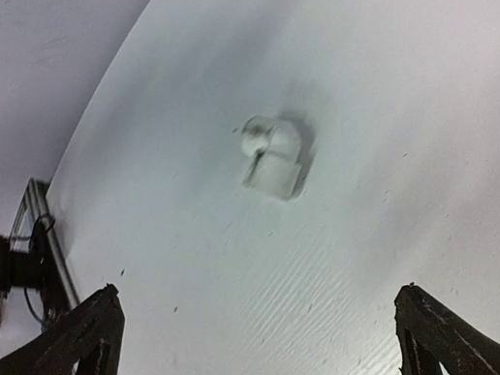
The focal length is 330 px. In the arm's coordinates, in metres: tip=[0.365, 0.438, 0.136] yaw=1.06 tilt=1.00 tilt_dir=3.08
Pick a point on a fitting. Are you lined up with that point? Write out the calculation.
Fitting: at (271, 155)
Going straight down, the gripper lands at: (377, 286)
Error right in the picture: about -0.057 m
Error up in the picture: about 0.094 m
Picture right, in the arm's axes = (cos(yaw), sin(yaw)) = (cos(1.06), sin(1.06)) = (0.489, 0.872)
Picture up, in the arm's axes = (-sin(yaw), cos(yaw)) = (-0.872, 0.489)
Move = error right * picture right + error up * picture up = -0.057 * (0.489, 0.872) + 0.094 * (-0.872, 0.489) = (-0.110, -0.004) m
New position = tip + move = (0.365, 0.438) + (-0.110, -0.004) = (0.255, 0.434) m
Length of the move = sqrt((-0.110)^2 + (-0.004)^2) = 0.110 m
Lined up (within 0.02 m)? 0.110 >= 0.02, so no
